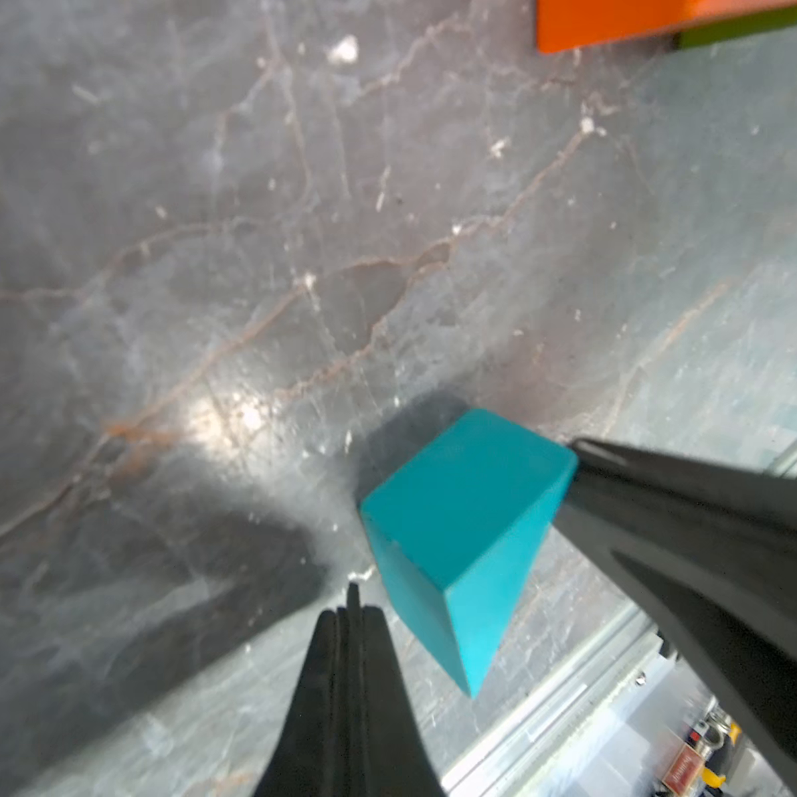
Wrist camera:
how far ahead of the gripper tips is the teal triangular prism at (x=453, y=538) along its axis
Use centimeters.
0.5 cm.

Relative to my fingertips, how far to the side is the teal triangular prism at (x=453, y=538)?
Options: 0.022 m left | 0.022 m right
0.022 m right

